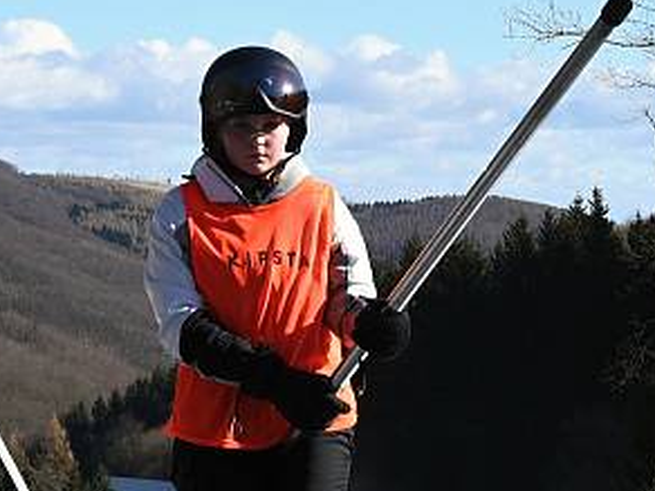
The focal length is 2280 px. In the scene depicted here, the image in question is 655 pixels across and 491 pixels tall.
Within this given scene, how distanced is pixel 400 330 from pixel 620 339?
183 ft

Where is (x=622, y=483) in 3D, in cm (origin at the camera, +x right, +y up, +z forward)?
(621, -501, 4791)

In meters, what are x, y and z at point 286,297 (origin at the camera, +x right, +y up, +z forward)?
(-0.11, -0.14, 6.10)

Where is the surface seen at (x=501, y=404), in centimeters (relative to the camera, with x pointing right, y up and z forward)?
(529, -485, 6922)

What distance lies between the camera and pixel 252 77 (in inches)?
243

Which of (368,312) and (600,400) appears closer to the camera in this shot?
(368,312)

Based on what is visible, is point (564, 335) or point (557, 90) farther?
point (564, 335)

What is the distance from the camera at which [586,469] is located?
65273 millimetres

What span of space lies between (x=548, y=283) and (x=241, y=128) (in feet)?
203

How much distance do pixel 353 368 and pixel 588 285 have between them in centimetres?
6077

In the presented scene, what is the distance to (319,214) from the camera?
6.20 meters

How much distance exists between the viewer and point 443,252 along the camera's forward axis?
5801mm

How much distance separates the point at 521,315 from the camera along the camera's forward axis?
68.2 m

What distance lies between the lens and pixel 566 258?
67.0 m

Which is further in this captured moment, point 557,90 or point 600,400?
point 600,400

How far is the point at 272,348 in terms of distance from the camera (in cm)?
602

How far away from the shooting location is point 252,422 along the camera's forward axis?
19.9 feet

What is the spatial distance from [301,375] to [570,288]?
61543mm

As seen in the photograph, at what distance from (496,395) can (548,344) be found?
259cm

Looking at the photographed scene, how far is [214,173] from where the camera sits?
244 inches

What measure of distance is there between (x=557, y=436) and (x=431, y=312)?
592 centimetres
